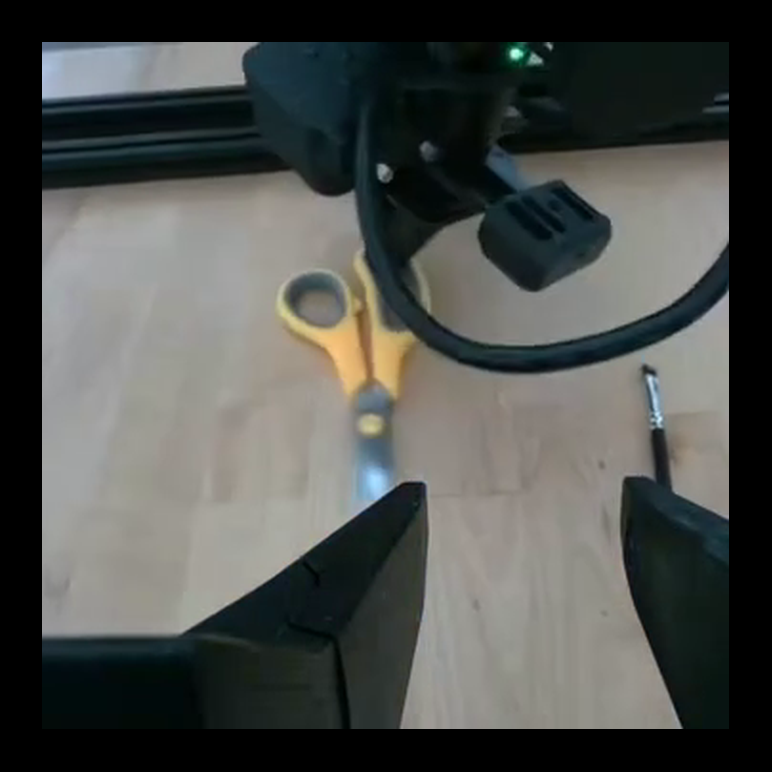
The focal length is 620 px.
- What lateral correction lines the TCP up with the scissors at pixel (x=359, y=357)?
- 6.1 centimetres left
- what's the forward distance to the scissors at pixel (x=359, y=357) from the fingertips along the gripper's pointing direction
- 19.2 centimetres
